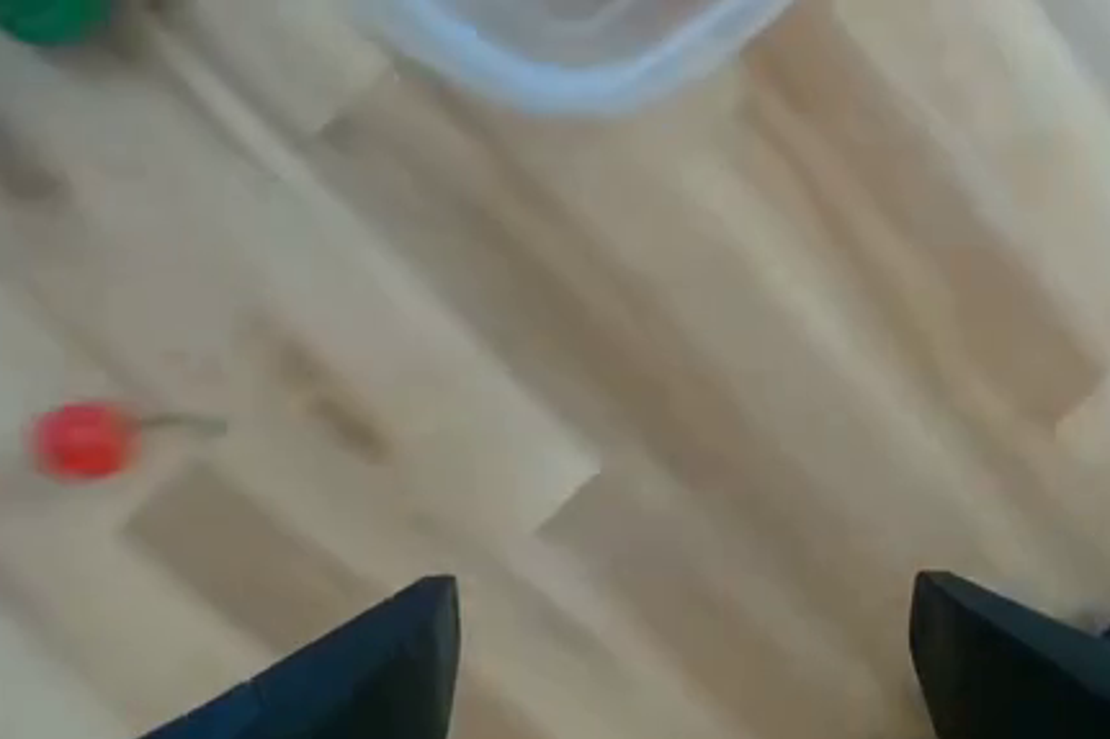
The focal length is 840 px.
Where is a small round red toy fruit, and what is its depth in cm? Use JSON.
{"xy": [88, 428], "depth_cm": 27.6}
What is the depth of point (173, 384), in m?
0.277
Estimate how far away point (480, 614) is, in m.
0.310
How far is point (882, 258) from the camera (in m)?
0.306
